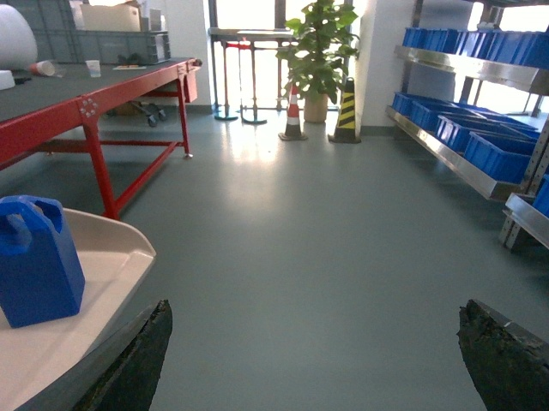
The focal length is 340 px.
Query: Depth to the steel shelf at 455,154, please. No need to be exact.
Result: roughly 220cm
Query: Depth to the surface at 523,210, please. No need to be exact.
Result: roughly 160cm
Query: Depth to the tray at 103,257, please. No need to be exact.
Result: roughly 34cm
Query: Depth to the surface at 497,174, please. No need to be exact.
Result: roughly 184cm
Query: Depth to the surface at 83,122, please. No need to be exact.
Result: roughly 140cm
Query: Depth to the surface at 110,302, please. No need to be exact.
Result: roughly 28cm
